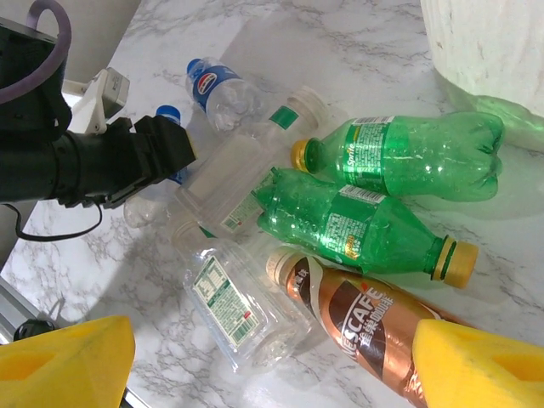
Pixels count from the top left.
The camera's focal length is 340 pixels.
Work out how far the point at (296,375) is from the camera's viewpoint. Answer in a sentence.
The distance between the lens and the point at (296,375) is 27.1 cm.
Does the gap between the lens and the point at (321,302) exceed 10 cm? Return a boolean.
True
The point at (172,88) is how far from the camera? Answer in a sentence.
Measured from the camera, the point at (172,88) is 47.5 cm away.
